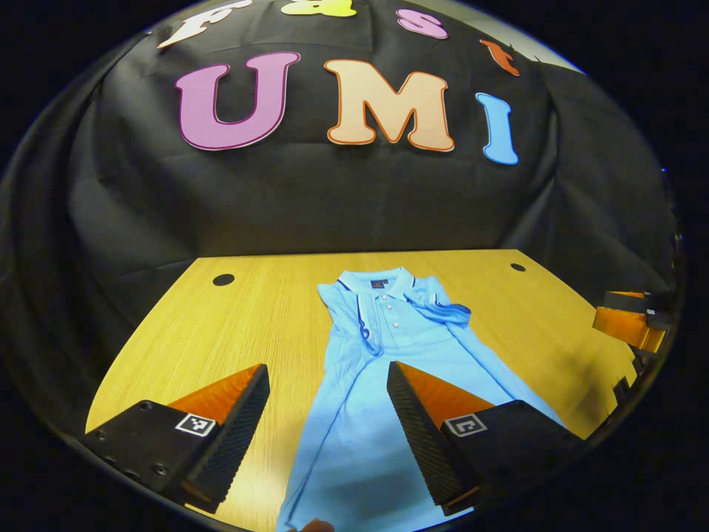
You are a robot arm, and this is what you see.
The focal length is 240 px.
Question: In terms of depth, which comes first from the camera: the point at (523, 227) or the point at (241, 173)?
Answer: The point at (241, 173).

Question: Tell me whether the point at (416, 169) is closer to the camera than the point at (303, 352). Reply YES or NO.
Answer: NO.

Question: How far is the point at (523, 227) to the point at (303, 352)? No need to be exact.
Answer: ~83 cm.

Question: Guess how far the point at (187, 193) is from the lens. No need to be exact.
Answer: ~45 cm.

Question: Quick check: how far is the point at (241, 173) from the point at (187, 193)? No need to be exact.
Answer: ~16 cm.

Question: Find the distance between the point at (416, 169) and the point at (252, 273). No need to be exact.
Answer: ~49 cm.

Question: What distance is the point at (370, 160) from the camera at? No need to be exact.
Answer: ~50 cm.

